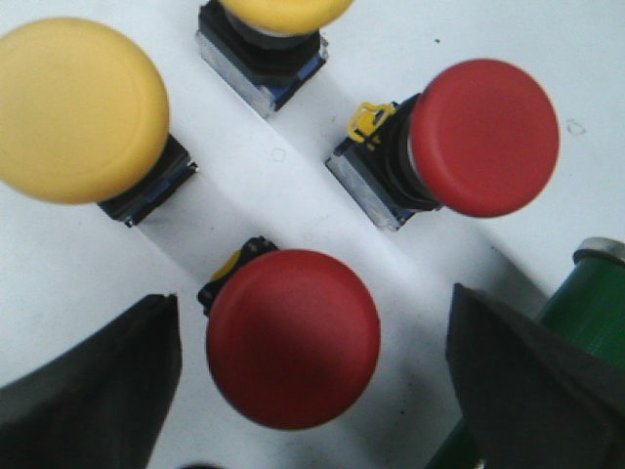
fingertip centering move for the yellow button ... 5 centimeters left / 6 centimeters up
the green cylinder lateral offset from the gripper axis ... 7 centimeters right
